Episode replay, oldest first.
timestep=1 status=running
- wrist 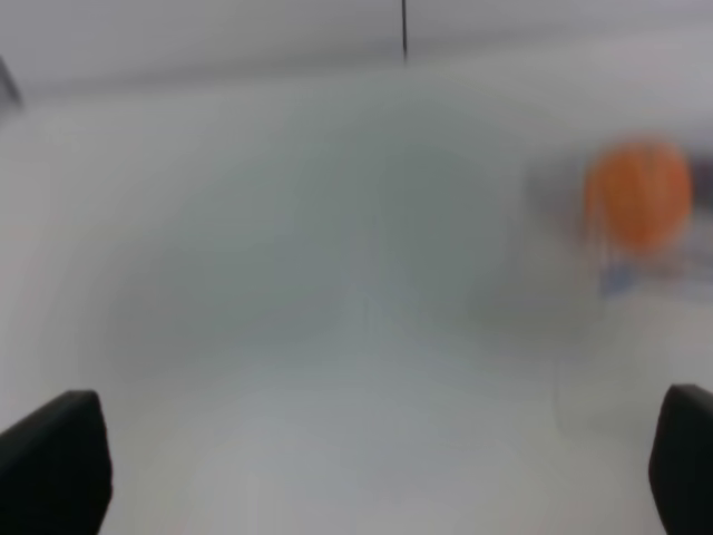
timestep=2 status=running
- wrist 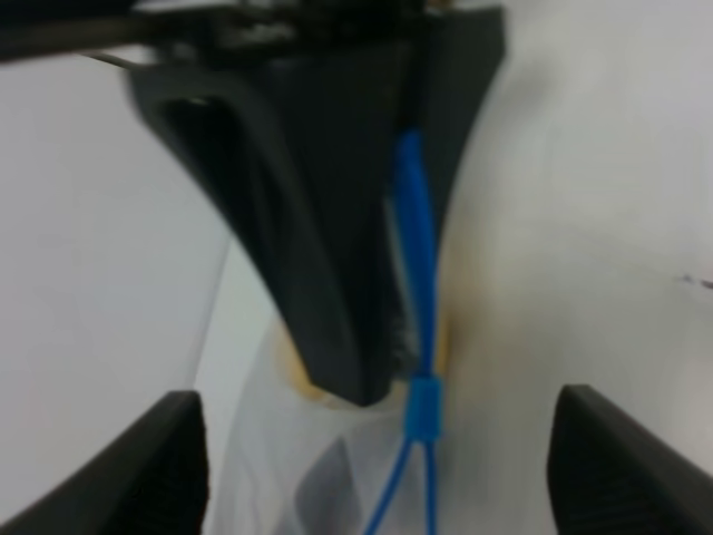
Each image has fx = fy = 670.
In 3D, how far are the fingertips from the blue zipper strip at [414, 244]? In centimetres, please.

The blue zipper strip at [414, 244] is 3.6 cm away.

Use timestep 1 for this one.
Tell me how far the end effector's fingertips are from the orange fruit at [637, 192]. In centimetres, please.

About 38.6 cm from the orange fruit at [637, 192].

